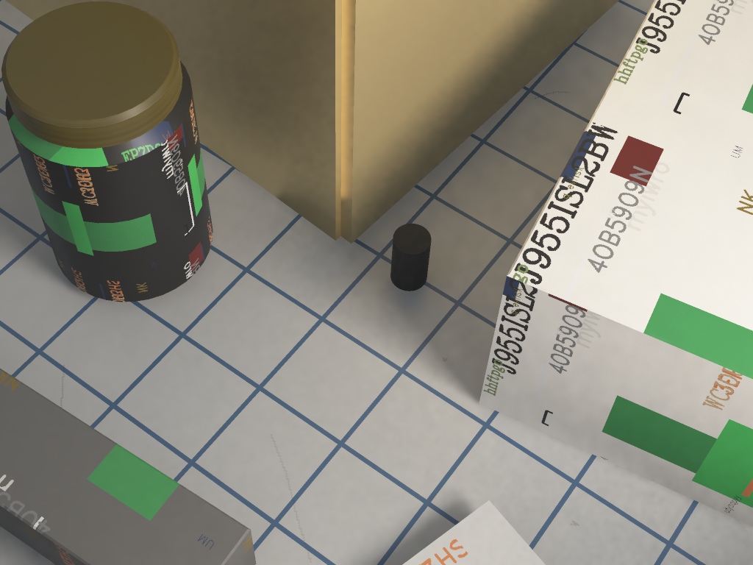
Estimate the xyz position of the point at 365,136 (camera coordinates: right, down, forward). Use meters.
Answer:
(-0.005, -0.059, 0.470)

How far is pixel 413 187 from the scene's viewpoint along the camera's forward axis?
0.542m

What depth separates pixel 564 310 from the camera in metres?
0.400

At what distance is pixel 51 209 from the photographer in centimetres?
45.2

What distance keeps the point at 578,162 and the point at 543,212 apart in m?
0.028

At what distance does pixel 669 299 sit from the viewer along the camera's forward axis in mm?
396

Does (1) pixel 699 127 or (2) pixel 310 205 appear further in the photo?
(2) pixel 310 205

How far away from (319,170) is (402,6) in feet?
0.288

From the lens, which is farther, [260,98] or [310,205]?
[310,205]

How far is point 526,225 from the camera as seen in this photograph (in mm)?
531

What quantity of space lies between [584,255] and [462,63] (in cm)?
13.6

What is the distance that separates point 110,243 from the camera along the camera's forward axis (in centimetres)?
45.9

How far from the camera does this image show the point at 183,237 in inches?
18.83

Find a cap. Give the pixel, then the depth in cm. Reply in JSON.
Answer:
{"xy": [410, 257], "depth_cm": 48.7}

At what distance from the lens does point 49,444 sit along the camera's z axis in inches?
16.69

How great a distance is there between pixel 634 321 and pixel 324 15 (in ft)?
0.505

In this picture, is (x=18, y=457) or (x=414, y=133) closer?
(x=18, y=457)

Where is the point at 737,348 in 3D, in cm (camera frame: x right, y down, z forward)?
(12.1, 2.2, 38.5)
